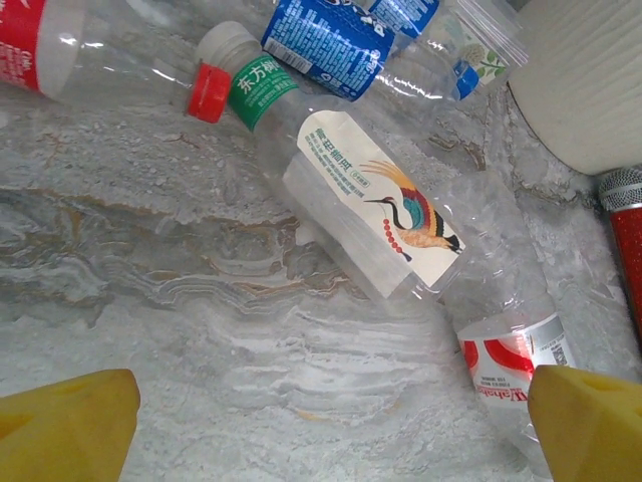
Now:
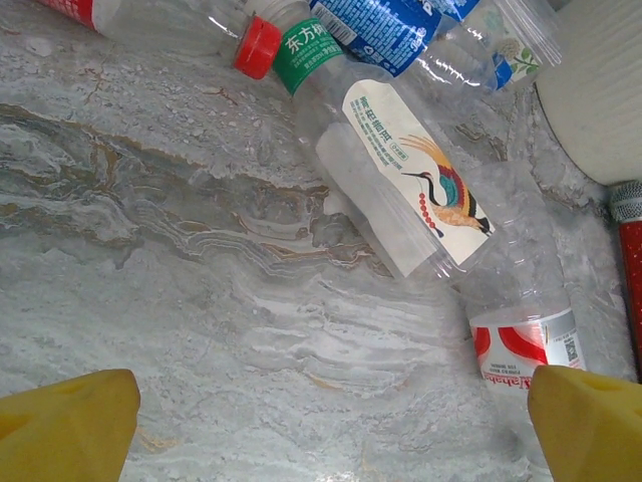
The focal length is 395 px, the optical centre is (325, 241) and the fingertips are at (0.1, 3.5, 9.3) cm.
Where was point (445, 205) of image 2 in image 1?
[411, 228]
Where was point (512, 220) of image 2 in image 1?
[485, 231]
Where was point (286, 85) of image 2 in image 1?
[245, 123]
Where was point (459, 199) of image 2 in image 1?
[425, 220]
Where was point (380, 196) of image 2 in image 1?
[344, 226]
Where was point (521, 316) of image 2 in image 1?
[505, 327]
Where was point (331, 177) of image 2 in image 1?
[300, 207]
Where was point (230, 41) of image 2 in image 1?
[180, 91]
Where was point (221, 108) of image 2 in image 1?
[182, 154]
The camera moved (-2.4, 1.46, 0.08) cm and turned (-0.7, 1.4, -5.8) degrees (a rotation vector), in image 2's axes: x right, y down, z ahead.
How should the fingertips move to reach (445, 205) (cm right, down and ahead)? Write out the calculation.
Match in image 1: (411, 228)
Lens distortion: small
Without the rotation = (411, 228) rotated by (0.7, -1.4, 5.8) degrees = (402, 231)
Disparity in x = 402 - 445 = -43 px
Pixels from centre = 402 - 325 = 77 px
Depth = (focal length * move right - pixels from centre * move ahead) / disparity = (395 * (-2.4) - 77 * 0.08) / (-43) = (-948 - 6.16) / (-43) = -954.16 / (-43) = 22.2 cm
Right of the camera = (x - centre x) * depth / focal length = (445 - 325) * 22.2 / 395 = 6.7 cm
Down from the camera = (y - centre y) * depth / focal length = (205 - 241) * 22.2 / 395 = -2.0 cm
Offset = (right, down, depth) - fingertips = (6.7, -2.0, 22.2) - (0.1, 3.5, 9.3) = (6.6, -5.5, 12.9) cm
Would closing now pinch that exact spot? no
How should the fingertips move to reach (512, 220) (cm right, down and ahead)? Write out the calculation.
Match in image 1: (485, 231)
Lens distortion: small
Without the rotation = (485, 231) rotated by (0.7, -1.4, 5.8) degrees = (474, 242)
Disparity in x = 474 - 512 = -38 px
Pixels from centre = 474 - 325 = 149 px
Depth = (focal length * move right - pixels from centre * move ahead) / disparity = (395 * (-2.4) - 149 * 0.08) / (-38) = (-948 - 11.92) / (-38) = -959.92 / (-38) = 25.3 cm
Right of the camera = (x - centre x) * depth / focal length = (512 - 325) * 25.3 / 395 = 12.0 cm
Down from the camera = (y - centre y) * depth / focal length = (220 - 241) * 25.3 / 395 = -1.3 cm
Offset = (right, down, depth) - fingertips = (12.0, -1.3, 25.3) - (0.1, 3.5, 9.3) = (11.9, -4.8, 16.0) cm
Would closing now pinch that exact spot? no
